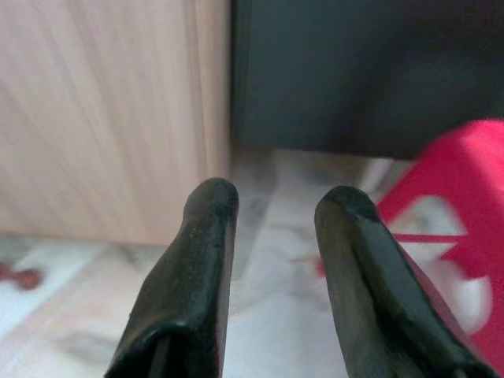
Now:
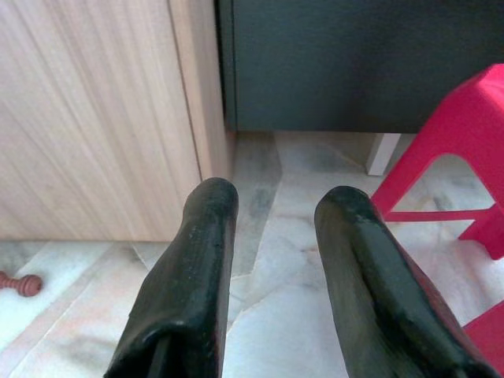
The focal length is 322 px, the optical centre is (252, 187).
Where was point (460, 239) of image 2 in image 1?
[441, 259]
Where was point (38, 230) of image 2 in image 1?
[42, 228]
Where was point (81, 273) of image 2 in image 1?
[78, 270]
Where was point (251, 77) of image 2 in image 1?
[257, 99]
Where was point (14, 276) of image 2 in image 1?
[13, 268]
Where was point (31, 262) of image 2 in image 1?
[30, 256]
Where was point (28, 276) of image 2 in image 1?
[27, 269]
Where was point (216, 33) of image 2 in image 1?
[229, 58]
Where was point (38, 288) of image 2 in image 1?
[36, 282]
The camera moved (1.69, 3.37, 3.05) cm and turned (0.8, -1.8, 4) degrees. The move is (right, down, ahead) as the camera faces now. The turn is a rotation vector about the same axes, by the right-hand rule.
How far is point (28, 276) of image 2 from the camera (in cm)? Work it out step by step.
Same point in image 1: (27, 269)
Lens distortion: small
Corrected for the turn = (27, 269) rotated by (-0.8, 1.8, -4) degrees = (47, 287)
Parallax in x = 47 - 28 = 19 px
Pixels from centre = 47 - 252 = -205 px
Depth = (focal length · move right - pixels from centre · move ahead) / parallax = (322 · 1.69 - (-205) · 3.05) / 19 = (544.18 - (-625.25)) / 19 = 1169.43 / 19 = 61.5 cm
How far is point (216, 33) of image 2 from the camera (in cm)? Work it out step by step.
Same point in image 1: (229, 58)
Lens distortion: small
Corrected for the turn = (229, 58) rotated by (-0.8, 1.8, -4) degrees = (231, 65)
Parallax in y = 65 - 33 = 32 px
Pixels from centre = 65 - 187 = -122 px
Depth = (focal length · move down - pixels from centre · move ahead) / parallax = (322 · 3.37 - (-122) · 3.05) / 32 = (1085.14 - (-372.1)) / 32 = 1457.24 / 32 = 45.5 cm
